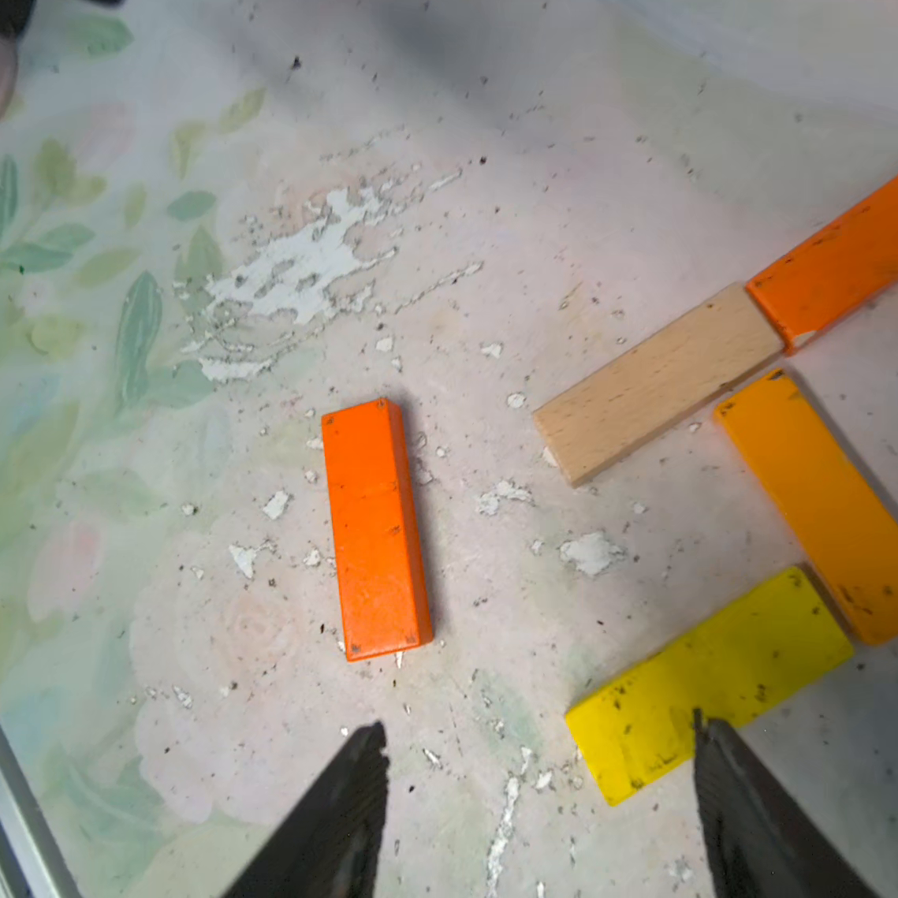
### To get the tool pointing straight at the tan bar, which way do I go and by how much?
4.5 cm right / 2.0 cm up.

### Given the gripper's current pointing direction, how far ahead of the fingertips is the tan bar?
12.0 cm.

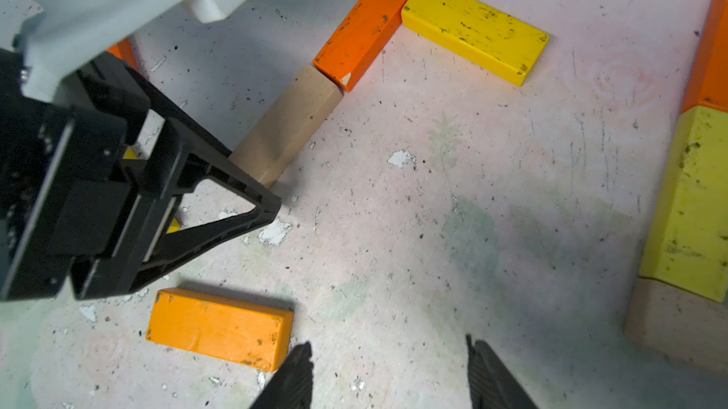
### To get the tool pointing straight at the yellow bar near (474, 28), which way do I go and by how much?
5.6 cm right / 7.9 cm up.

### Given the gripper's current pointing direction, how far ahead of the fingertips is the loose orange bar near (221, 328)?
6.5 cm.

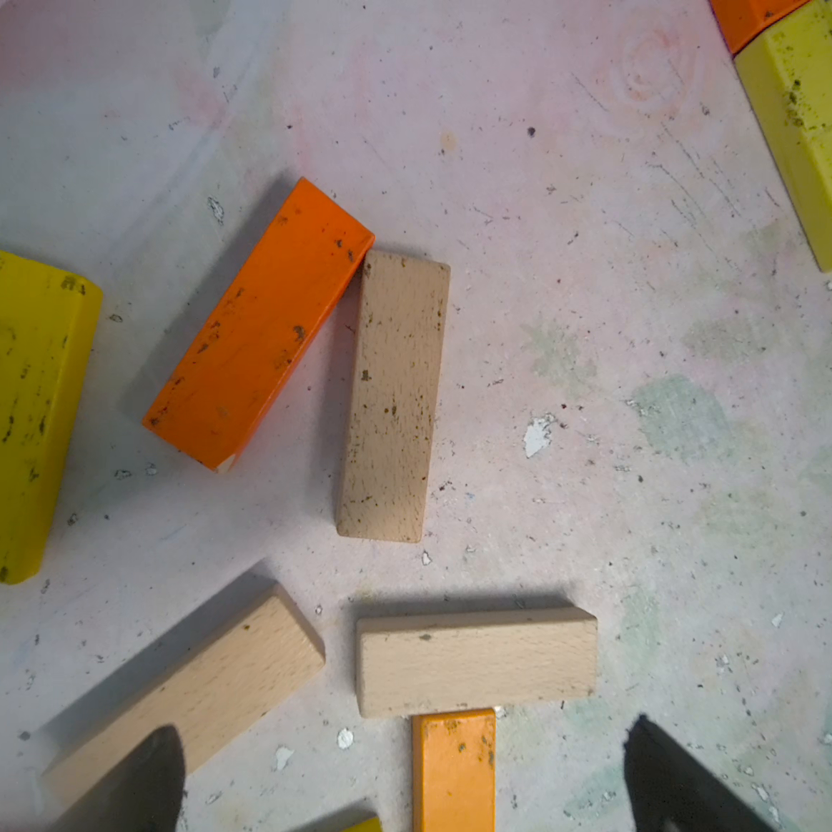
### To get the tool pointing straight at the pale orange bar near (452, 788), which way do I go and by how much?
1.8 cm right / 9.0 cm down.

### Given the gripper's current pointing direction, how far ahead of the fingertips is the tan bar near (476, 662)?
6.0 cm.

